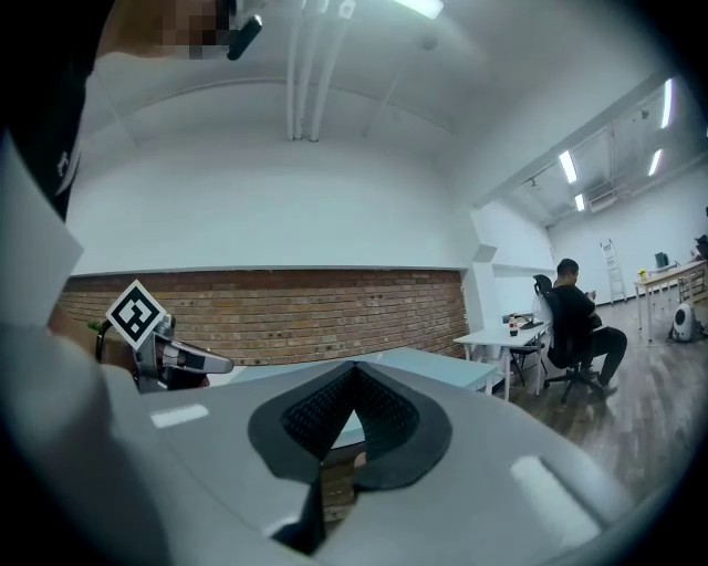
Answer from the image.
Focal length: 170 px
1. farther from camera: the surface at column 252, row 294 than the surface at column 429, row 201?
No
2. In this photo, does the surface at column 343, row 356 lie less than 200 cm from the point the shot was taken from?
Yes
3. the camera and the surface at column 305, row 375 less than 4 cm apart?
No
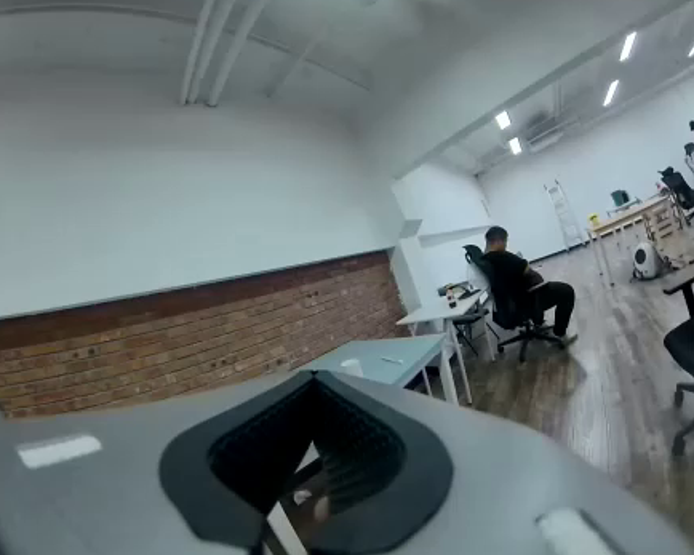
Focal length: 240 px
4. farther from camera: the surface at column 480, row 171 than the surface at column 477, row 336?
Yes
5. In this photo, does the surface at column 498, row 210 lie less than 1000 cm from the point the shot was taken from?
Yes
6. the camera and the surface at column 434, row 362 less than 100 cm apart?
No
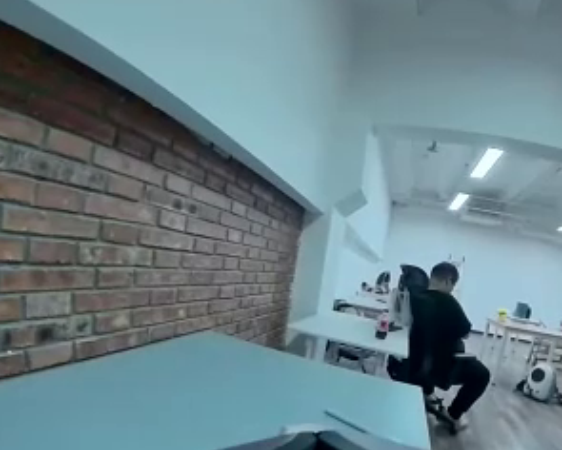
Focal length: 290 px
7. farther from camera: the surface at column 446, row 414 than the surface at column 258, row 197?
Yes
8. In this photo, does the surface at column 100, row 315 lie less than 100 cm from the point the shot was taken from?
Yes
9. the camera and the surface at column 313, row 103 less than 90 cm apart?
No
